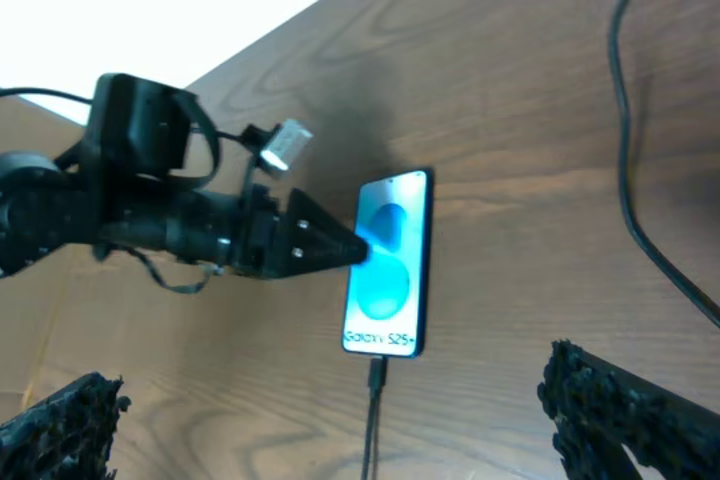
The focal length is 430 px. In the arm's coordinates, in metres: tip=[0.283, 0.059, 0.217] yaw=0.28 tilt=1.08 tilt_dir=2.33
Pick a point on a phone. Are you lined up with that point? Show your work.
Phone: at (388, 280)
Spot straight below the gripper: (573, 436)
Error right in the image ≈ -0.108 m
Error up in the image ≈ 0.121 m
Image right, in the arm's axes = (cos(yaw), sin(yaw)) = (cos(0.28), sin(0.28)) = (0.961, 0.276)
Image up, in the arm's axes = (-sin(yaw), cos(yaw)) = (-0.276, 0.961)
Move = error right × image right + error up × image up = -0.108 × (0.961, 0.276) + 0.121 × (-0.276, 0.961) = (-0.137, 0.086) m
New position = tip + move = (0.283, 0.059) + (-0.137, 0.086) = (0.146, 0.145) m
Length of the move = √((-0.137)² + 0.086²) = 0.162 m
Lined up (within 0.02 m)? 0.162 ≥ 0.02, so no
